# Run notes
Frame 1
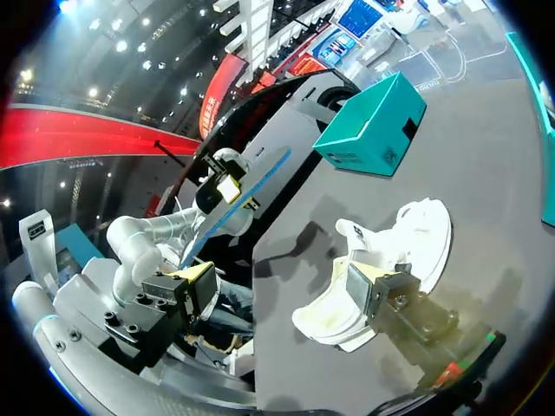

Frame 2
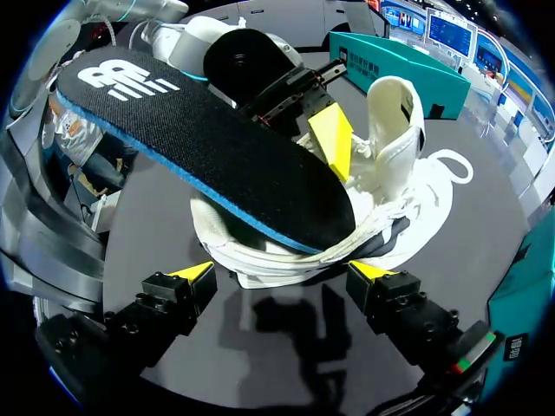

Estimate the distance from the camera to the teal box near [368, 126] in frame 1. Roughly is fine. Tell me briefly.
Estimated at 0.4 m.
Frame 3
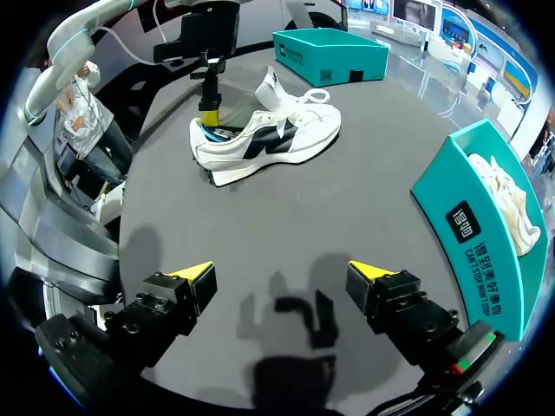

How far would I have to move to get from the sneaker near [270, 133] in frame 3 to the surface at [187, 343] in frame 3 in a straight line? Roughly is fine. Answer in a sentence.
I'd say 0.4 m.
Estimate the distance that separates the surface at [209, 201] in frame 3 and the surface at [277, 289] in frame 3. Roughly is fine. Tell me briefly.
Just about 0.2 m.
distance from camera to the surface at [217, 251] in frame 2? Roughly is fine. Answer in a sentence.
It's about 0.1 m away.
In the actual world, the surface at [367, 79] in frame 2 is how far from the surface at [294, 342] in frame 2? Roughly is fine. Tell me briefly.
Around 0.5 m, point to point.
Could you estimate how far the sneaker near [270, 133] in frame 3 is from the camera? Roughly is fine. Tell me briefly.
About 0.3 m.
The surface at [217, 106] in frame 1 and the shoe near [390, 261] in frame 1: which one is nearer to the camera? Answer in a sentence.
The shoe near [390, 261] in frame 1 is the nearer one.
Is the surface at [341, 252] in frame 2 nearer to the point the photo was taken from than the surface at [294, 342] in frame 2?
yes
